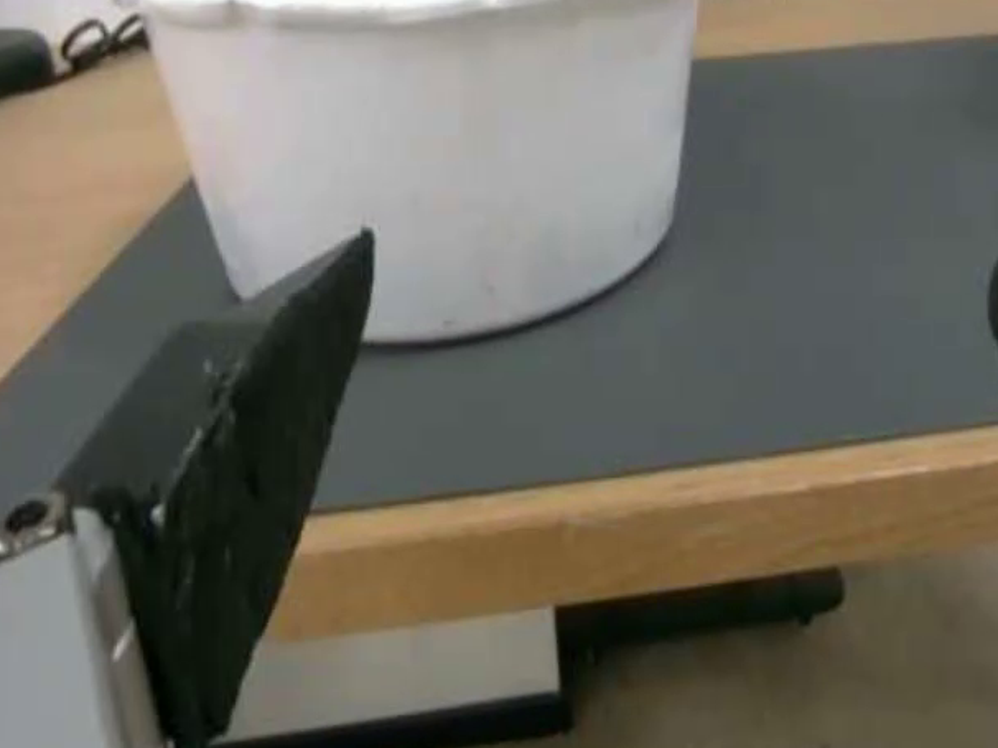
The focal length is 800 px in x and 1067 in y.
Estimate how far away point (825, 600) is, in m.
1.27
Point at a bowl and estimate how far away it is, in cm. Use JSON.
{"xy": [429, 117], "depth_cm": 25.4}
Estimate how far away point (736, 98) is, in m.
0.52
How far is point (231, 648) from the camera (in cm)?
8.9
